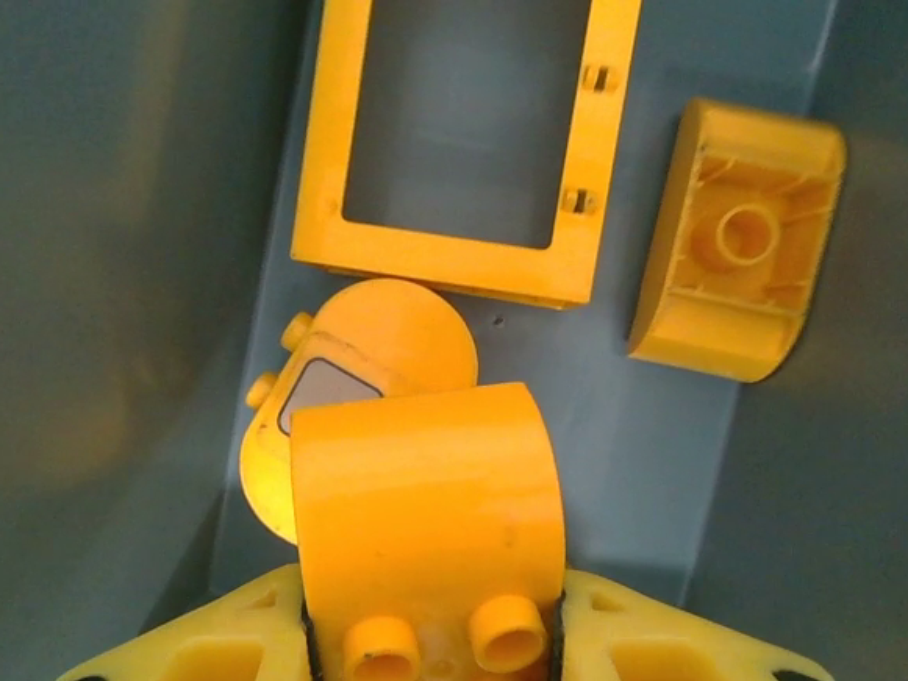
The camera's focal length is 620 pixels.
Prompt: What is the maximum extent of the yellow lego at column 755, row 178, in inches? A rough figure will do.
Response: 2

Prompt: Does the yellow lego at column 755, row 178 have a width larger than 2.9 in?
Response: no

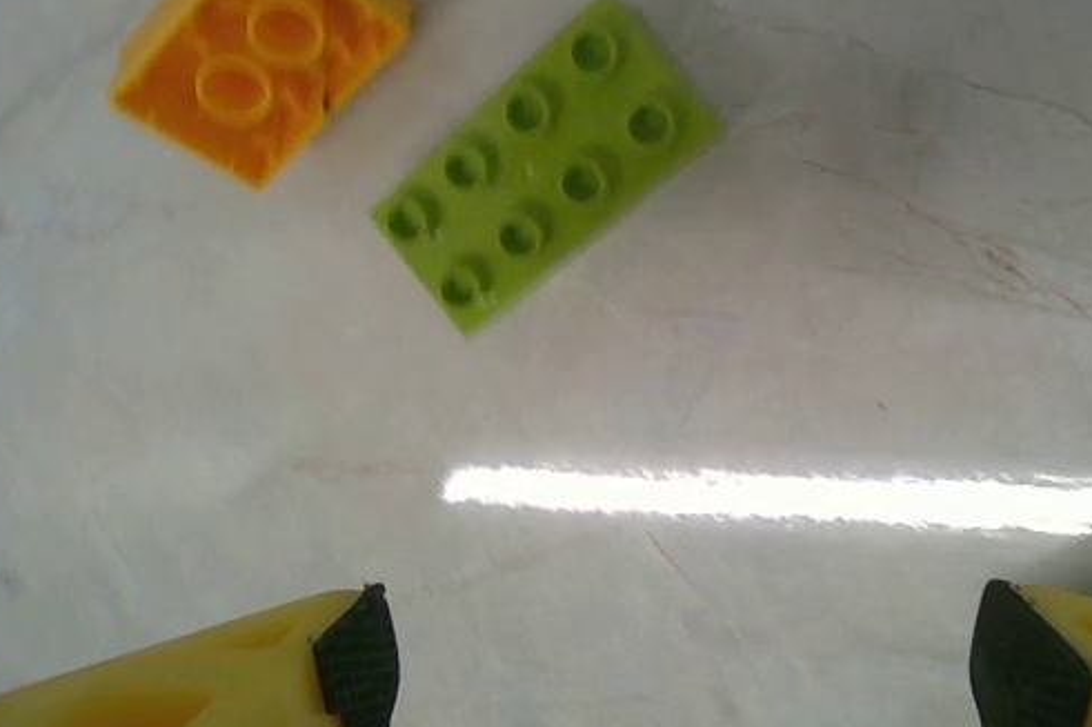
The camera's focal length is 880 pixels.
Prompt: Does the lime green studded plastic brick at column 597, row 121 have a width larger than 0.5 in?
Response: yes

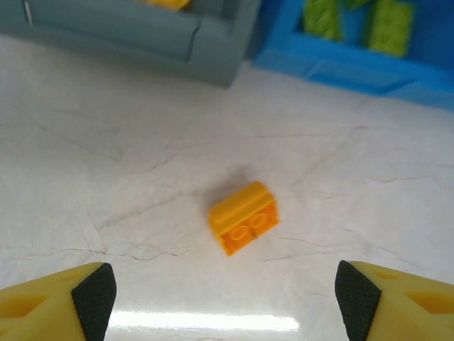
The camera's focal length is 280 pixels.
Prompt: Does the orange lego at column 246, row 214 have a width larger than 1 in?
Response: yes

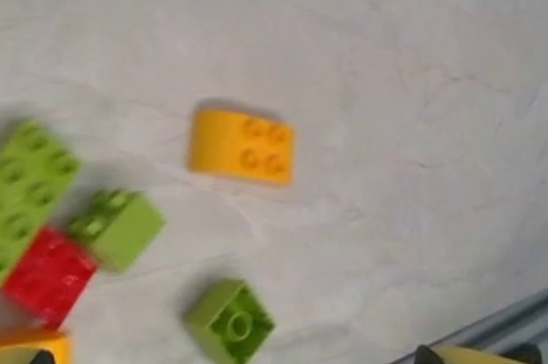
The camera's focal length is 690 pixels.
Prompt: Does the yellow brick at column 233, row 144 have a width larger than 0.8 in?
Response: yes

